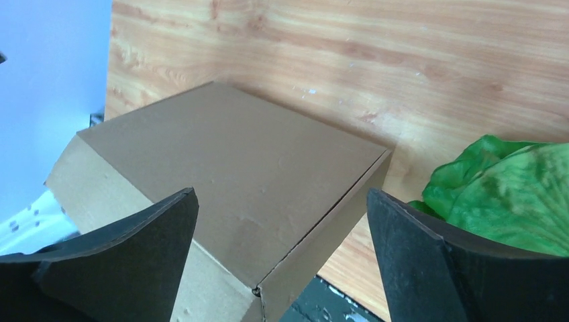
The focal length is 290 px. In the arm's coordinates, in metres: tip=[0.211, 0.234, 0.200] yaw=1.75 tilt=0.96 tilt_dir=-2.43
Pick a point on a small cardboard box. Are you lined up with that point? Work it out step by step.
Small cardboard box: pixel (281, 172)
Where the gripper would land if lowered straight down: (363, 168)
Error right in the picture ≈ -0.055 m
Error up in the picture ≈ -0.002 m
Picture right, in the arm's axes = (cos(yaw), sin(yaw)) = (cos(1.75), sin(1.75)) = (-0.178, 0.984)
Picture up, in the arm's axes = (-sin(yaw), cos(yaw)) = (-0.984, -0.178)
Move = error right × picture right + error up × picture up = -0.055 × (-0.178, 0.984) + (-0.002) × (-0.984, -0.178) = (0.012, -0.054) m
Goal = tip + move = (0.211, 0.234) + (0.012, -0.054) = (0.223, 0.180) m
Distance to move = √(0.012² + (-0.054)²) = 0.055 m
Lined up (within 0.02 m)? 0.055 ≥ 0.02, so no
